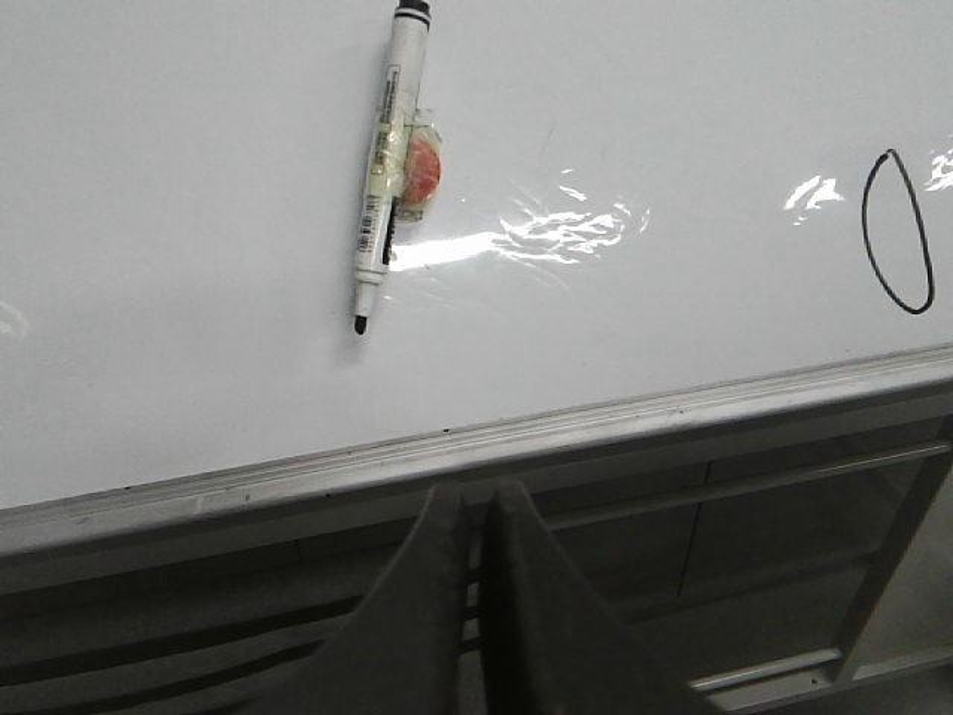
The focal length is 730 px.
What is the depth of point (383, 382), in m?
0.33
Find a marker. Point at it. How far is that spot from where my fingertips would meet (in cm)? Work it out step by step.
Where the fingertips would meet: at (474, 536), depth ≈ 11.6 cm
Marker: at (373, 245), depth ≈ 30.1 cm
Forward = object depth − fingertip depth = 30.1 − 11.6 = 18.5 cm
Right of the fingertips ≈ -4.3 cm
Down from the fingertips ≈ -6.7 cm
Total distance = √(forward² + right² + down²) = √(18.5² + (-4.3)² + (-6.7)²) = 20.1 cm
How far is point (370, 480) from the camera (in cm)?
32.1
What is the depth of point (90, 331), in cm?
30.6
